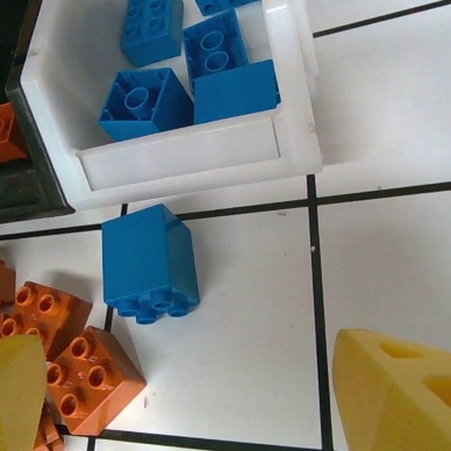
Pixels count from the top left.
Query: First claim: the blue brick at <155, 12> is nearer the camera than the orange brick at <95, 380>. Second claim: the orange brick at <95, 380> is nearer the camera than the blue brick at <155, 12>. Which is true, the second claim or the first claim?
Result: the second claim
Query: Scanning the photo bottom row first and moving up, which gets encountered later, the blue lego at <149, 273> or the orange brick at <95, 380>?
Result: the blue lego
